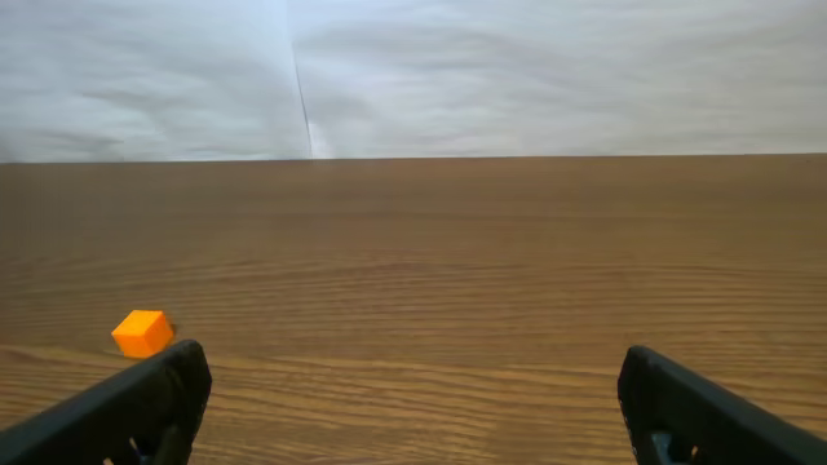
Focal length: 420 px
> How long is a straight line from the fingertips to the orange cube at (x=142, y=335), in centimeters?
30.5 centimeters.
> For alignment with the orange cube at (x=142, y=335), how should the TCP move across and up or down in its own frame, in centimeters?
Left 20.8 centimeters, down 14.4 centimeters.
